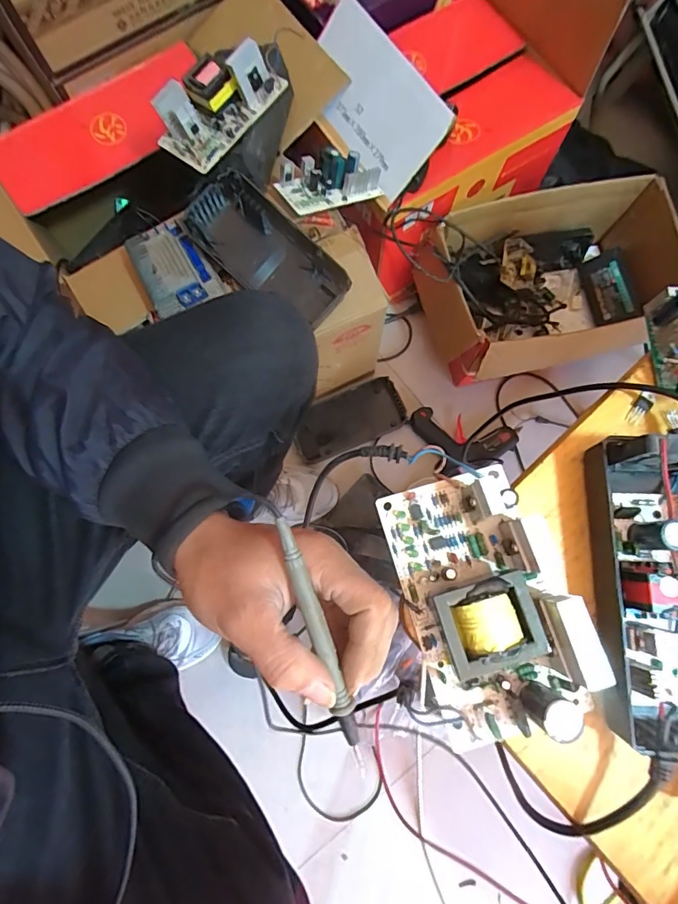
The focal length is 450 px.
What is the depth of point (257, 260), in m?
0.559
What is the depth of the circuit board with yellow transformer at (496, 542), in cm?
26.9
